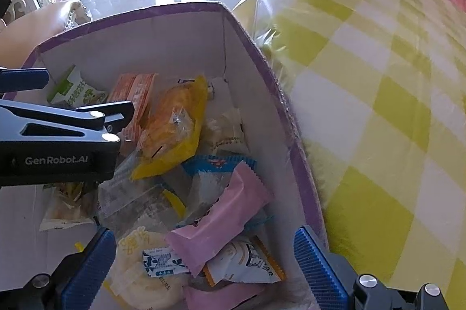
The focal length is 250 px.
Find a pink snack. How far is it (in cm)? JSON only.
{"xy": [200, 240], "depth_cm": 17.2}
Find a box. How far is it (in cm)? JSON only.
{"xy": [182, 39], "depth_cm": 28.1}
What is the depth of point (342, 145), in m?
0.138
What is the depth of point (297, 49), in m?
0.180
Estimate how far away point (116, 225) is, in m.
0.212
